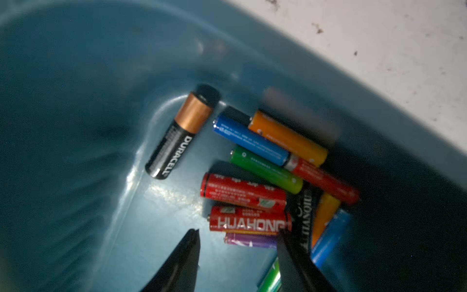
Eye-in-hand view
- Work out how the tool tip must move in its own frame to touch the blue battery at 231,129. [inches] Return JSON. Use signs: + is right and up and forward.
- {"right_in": -0.1, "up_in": 2.2, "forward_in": 0.7}
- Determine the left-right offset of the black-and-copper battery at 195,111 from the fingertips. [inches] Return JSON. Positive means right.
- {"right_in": -0.8}
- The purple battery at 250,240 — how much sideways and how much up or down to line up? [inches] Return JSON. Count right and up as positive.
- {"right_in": 0.4, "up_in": -0.2}
